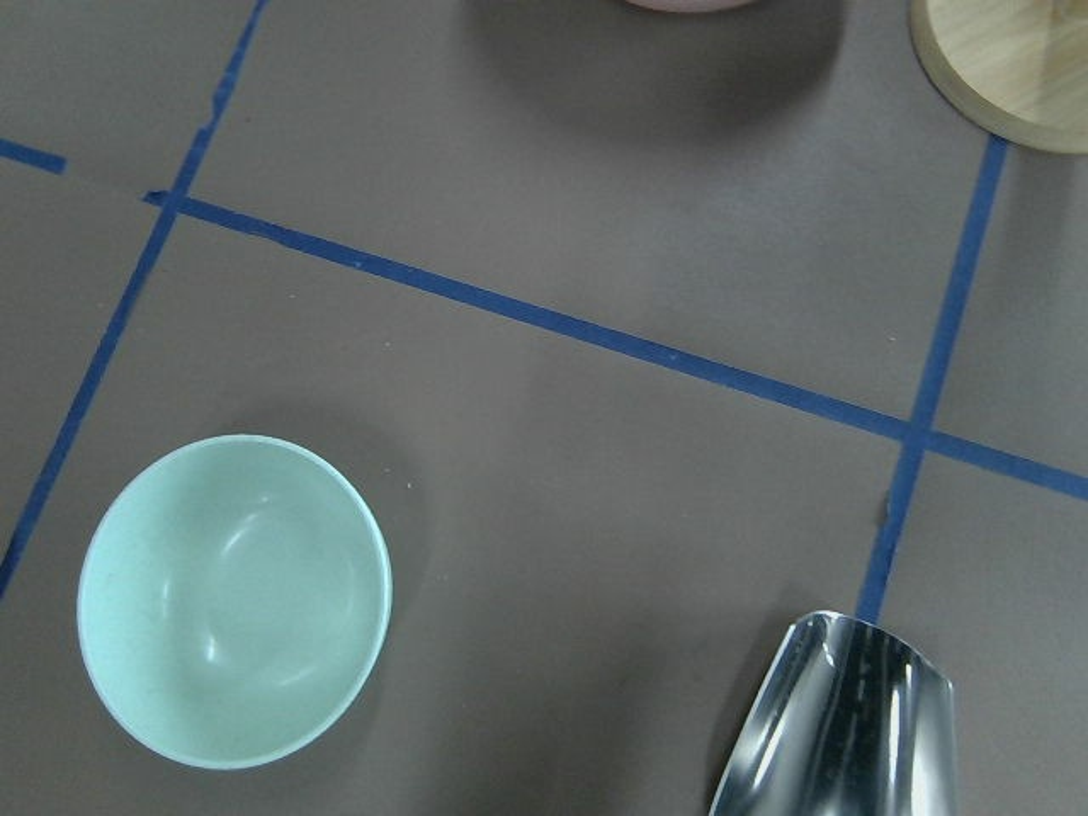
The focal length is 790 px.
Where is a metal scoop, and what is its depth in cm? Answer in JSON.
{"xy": [847, 735], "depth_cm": 32.5}
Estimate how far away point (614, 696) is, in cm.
35.6
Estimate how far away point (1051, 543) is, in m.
0.351
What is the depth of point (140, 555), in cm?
36.1
